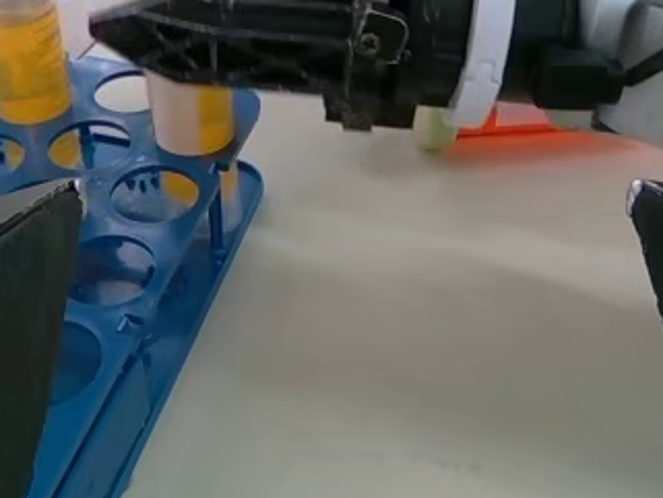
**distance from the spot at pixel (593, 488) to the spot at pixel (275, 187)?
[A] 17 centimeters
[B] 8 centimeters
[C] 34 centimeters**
[A] 17 centimeters

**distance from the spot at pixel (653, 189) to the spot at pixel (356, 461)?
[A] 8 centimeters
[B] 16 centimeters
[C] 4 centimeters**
[B] 16 centimeters

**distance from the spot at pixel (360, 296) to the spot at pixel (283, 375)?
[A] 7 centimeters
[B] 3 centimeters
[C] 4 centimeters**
[C] 4 centimeters

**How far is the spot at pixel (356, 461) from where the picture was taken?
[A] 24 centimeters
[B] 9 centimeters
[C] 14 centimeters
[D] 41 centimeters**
[A] 24 centimeters

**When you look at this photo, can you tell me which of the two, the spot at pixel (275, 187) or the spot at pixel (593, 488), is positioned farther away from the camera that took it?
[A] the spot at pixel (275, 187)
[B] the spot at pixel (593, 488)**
[A] the spot at pixel (275, 187)

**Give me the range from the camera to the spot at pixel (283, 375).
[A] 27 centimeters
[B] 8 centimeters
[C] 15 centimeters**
[A] 27 centimeters

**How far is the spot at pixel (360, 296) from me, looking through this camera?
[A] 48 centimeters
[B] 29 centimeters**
[B] 29 centimeters

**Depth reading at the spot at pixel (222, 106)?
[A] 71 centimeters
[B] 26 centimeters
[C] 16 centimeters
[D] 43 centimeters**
[B] 26 centimeters

